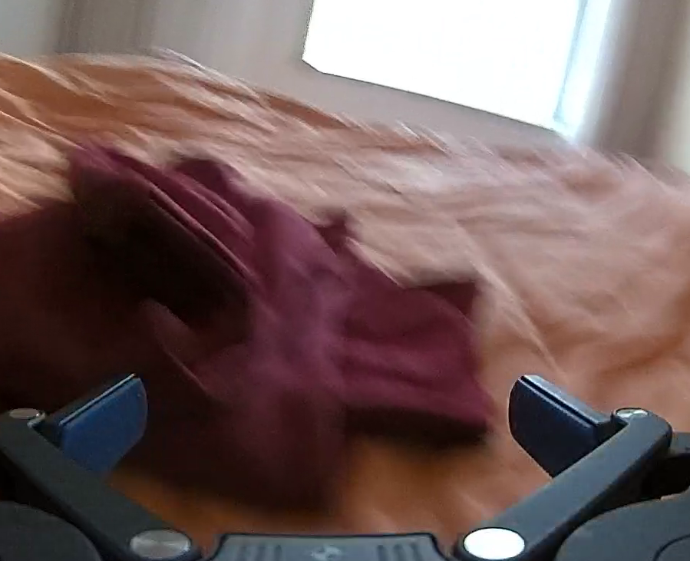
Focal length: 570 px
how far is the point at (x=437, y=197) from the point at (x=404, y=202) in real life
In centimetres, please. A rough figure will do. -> 6
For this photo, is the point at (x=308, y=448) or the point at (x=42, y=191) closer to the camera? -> point at (x=308, y=448)
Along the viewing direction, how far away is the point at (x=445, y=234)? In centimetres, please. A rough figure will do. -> 53
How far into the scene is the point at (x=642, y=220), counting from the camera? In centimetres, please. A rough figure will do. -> 66
